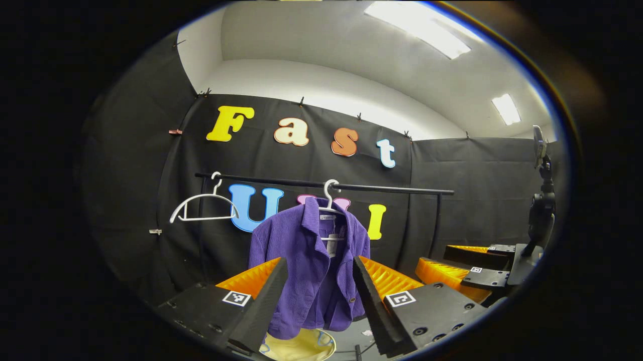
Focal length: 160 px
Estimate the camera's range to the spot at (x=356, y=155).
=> It's 43.5in away.
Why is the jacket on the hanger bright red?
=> The jacket is not red; it is purple.
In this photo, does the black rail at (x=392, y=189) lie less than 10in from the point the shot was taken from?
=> No.
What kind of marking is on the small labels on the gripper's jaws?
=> Black and white square markers
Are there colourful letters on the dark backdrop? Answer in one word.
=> Yes
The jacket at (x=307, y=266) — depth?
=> Somewhere near 14.3in.
